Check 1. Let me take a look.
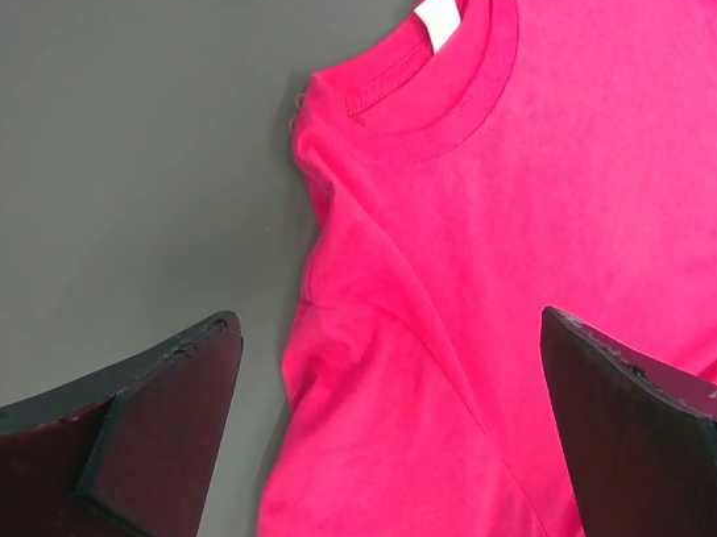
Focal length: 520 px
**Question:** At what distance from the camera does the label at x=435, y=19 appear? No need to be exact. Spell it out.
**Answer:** Eleven inches

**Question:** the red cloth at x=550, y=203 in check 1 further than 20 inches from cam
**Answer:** No

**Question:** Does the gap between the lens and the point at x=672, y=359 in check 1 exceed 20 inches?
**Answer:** No

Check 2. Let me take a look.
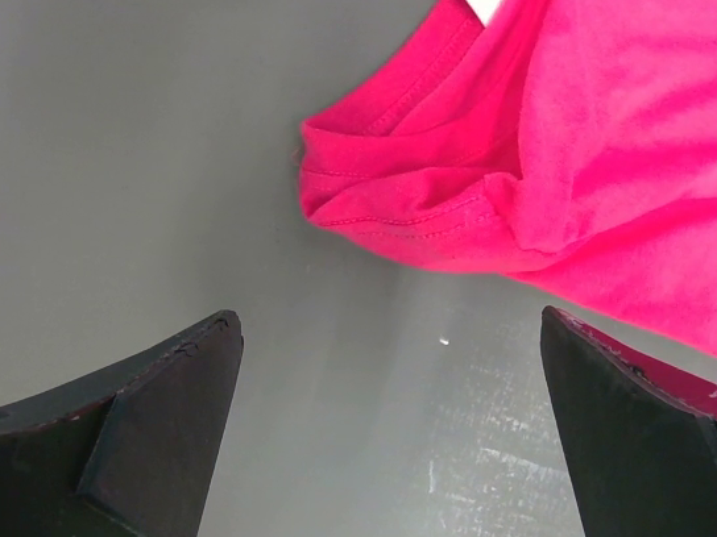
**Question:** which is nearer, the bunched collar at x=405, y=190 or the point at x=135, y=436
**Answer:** The point at x=135, y=436

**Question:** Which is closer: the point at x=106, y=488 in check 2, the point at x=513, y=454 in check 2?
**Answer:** The point at x=106, y=488 in check 2

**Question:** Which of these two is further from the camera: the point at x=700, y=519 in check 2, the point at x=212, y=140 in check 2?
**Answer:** The point at x=212, y=140 in check 2

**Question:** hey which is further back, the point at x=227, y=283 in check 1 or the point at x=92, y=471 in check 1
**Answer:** The point at x=227, y=283 in check 1

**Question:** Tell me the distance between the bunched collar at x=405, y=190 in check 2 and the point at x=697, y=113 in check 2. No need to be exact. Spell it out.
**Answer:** Six inches

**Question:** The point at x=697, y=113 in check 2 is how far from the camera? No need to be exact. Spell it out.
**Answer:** Nine inches

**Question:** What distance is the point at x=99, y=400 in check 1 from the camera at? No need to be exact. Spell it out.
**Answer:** Three inches

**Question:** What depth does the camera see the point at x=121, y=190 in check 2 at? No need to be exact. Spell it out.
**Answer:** Nine inches

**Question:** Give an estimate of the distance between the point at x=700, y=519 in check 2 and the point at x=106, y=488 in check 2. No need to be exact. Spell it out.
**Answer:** Three inches

